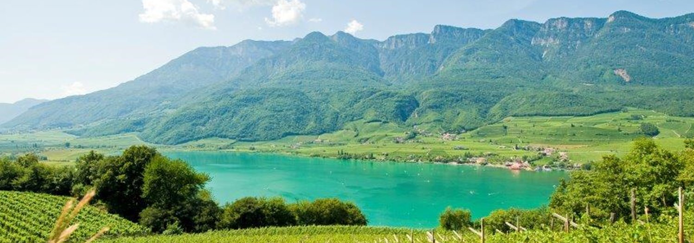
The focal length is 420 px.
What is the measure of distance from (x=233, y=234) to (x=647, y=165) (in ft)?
86.3

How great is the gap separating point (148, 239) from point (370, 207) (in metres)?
38.2

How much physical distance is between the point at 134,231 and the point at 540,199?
55626 mm

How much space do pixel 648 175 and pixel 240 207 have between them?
2867 cm

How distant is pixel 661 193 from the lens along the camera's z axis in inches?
709

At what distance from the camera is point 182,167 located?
1560 inches

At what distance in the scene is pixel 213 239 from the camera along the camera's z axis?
28078 mm

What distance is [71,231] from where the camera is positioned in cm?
97

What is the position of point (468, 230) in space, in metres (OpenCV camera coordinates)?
(9.44, 8.46, 32.38)

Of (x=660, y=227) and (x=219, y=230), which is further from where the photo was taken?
(x=219, y=230)

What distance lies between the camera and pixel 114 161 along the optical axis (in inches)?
1567

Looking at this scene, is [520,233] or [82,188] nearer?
[520,233]

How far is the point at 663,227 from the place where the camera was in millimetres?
8689

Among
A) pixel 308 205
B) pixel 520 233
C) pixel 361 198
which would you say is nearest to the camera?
pixel 520 233

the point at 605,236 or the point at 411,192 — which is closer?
the point at 605,236

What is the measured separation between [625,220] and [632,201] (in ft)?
37.6

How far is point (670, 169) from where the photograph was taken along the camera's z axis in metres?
20.5

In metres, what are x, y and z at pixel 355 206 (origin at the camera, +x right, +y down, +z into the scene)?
(0.81, 8.39, 41.39)

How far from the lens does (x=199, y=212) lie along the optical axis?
35322mm

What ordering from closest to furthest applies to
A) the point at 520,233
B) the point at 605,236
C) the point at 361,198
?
the point at 605,236
the point at 520,233
the point at 361,198

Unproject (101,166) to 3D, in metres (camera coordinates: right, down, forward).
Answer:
(-22.55, 4.15, 39.23)

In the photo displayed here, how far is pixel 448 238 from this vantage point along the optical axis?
62.4 ft

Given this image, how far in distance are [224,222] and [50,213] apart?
1270 cm
